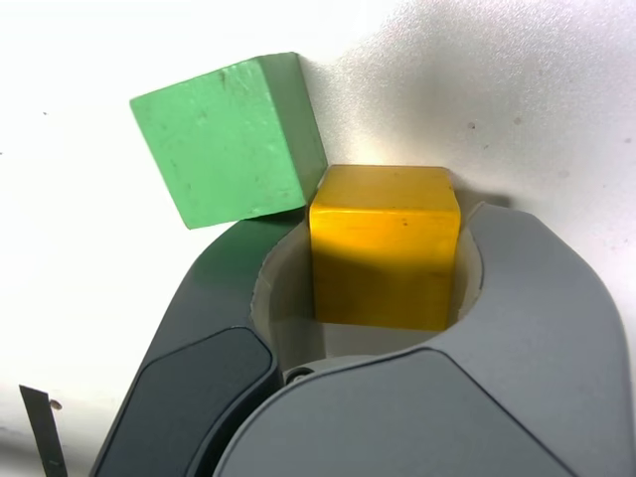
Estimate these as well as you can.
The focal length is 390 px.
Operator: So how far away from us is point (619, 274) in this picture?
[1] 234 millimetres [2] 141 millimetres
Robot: 2
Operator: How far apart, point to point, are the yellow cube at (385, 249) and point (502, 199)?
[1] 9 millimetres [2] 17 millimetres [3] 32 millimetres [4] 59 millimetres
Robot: 4
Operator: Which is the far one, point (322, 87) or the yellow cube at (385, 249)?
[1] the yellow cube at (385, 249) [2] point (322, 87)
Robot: 2
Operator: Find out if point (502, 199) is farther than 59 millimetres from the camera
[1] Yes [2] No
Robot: 1
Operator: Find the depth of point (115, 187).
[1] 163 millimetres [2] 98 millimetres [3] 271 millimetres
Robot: 1
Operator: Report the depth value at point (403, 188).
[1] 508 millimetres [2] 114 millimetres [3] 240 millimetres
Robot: 2
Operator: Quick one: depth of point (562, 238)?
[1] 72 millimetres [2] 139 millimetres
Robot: 2
